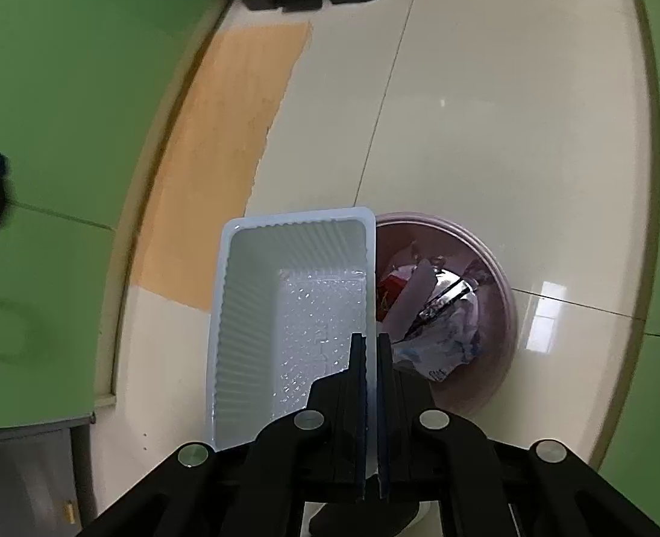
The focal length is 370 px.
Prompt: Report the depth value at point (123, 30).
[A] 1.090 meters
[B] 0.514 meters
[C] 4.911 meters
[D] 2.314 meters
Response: B

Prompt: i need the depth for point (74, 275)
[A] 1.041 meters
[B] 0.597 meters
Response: B

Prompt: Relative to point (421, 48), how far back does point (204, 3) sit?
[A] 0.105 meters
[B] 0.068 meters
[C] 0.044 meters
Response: A

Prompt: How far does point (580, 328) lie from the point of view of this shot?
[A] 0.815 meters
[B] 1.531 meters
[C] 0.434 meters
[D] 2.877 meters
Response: C

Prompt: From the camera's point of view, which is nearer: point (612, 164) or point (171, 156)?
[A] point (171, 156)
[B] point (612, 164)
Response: B

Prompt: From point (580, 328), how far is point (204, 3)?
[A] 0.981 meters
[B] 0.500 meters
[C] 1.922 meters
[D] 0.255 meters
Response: A

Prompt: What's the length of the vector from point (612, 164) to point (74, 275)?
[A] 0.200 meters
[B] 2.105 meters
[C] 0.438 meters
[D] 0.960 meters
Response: D

